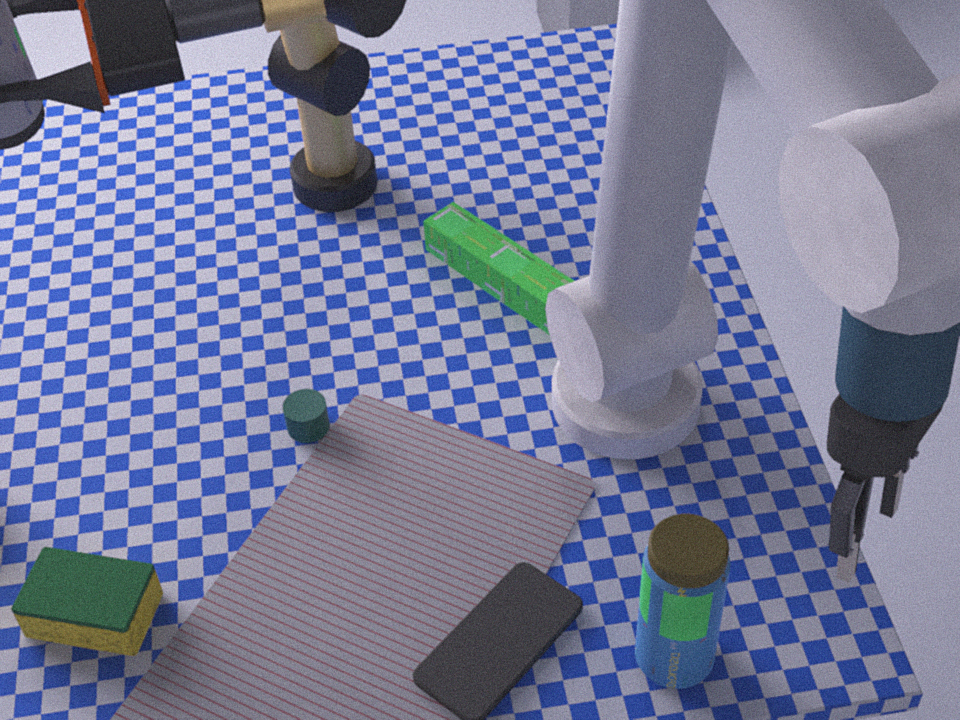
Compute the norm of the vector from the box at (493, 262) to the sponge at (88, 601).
Approx. 20 inches
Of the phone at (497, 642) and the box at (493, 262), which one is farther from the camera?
The box
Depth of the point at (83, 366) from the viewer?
Approx. 52 inches
